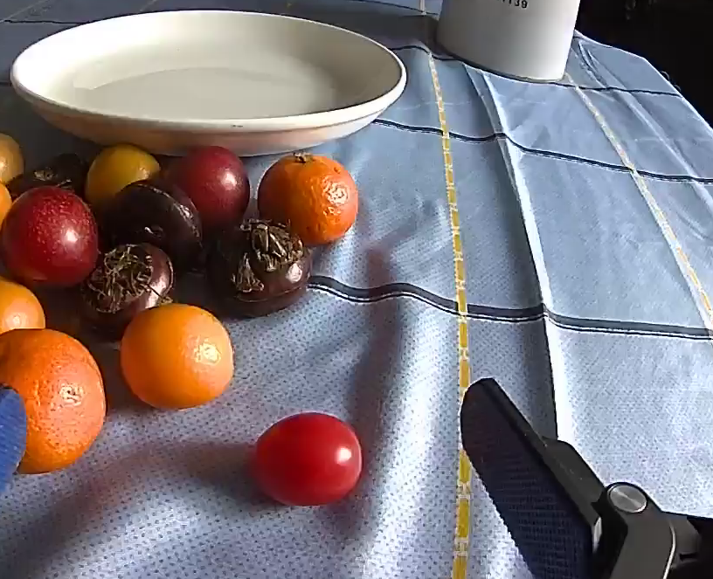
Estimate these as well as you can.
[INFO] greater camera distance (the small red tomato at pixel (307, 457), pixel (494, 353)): Pixel (494, 353).
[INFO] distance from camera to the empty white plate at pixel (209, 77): 360 millimeters.
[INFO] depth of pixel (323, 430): 153 millimeters.
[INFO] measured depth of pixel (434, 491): 166 millimeters.
